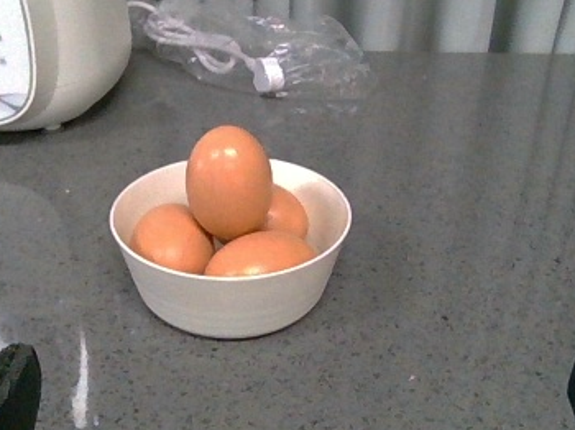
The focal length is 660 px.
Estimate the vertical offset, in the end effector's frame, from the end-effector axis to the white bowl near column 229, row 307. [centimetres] down by 11.0 centimetres
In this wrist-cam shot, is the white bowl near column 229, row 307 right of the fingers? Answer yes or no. no
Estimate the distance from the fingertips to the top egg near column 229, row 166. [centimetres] approximately 20.7 centimetres
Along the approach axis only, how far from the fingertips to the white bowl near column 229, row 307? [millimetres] approximately 154 millimetres
